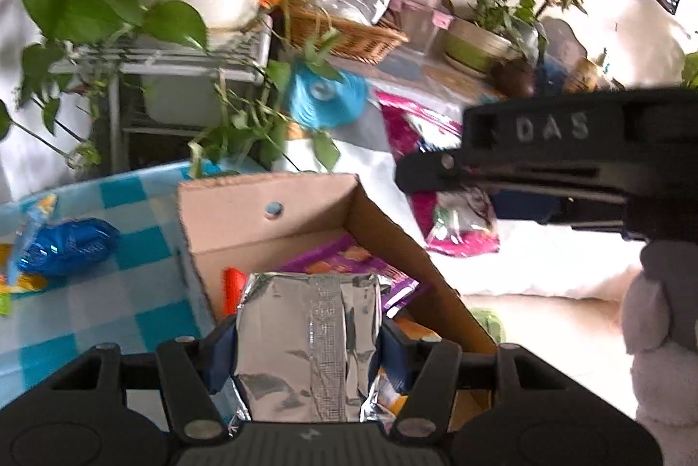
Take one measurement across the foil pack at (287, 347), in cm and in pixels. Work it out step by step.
True size ≈ 4.9 cm
Edge pixels: (237, 346), (375, 349)
Size in pixels = √((375 − 237)² + (349 − 346)²) = 138 px
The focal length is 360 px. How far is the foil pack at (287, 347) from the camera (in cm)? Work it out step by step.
Depth = focal length × true size / size in pixels = 360 × 4.9 / 138 = 12.8 cm
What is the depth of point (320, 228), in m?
0.384
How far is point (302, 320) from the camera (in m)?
0.129
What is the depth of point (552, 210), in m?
0.149
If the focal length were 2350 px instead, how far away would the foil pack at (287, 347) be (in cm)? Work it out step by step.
Depth = focal length × true size / size in pixels = 2350 × 4.9 / 138 = 83.4 cm
